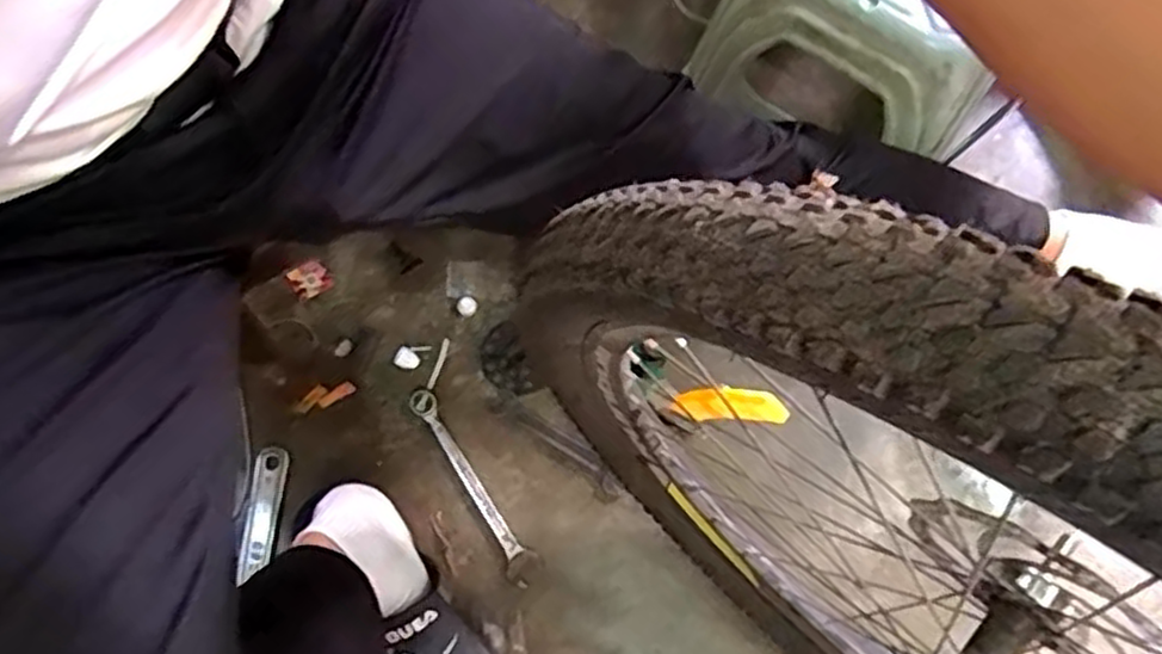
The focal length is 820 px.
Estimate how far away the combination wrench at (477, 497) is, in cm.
79.9
